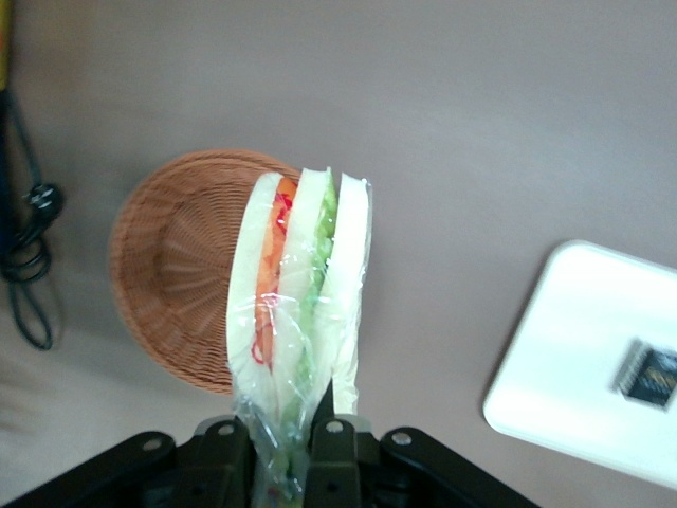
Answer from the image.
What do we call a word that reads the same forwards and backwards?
It is called a palindrome.
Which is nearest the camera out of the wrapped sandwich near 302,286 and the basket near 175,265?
The wrapped sandwich
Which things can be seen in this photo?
There is a wrapped sandwich, a round wicker bowl, a white flat object with a dark patch, a black cable and a black gripper.
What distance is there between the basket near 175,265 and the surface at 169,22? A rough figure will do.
~28 cm
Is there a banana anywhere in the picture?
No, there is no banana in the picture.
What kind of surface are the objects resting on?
A plain greyish surface
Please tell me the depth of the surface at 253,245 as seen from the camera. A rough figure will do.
~16 cm
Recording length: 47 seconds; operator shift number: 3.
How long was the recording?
47 seconds
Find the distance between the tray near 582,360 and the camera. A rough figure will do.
~52 cm
